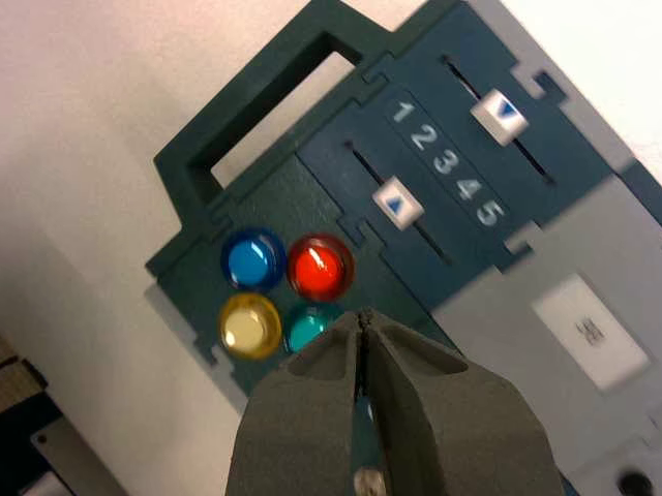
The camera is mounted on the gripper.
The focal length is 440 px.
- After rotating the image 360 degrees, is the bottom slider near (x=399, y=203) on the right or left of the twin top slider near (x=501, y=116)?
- Left.
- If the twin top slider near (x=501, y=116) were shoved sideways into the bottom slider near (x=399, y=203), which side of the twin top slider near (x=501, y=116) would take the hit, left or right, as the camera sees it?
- Left.
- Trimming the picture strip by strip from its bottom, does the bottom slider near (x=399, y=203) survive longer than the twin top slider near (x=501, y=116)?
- No.
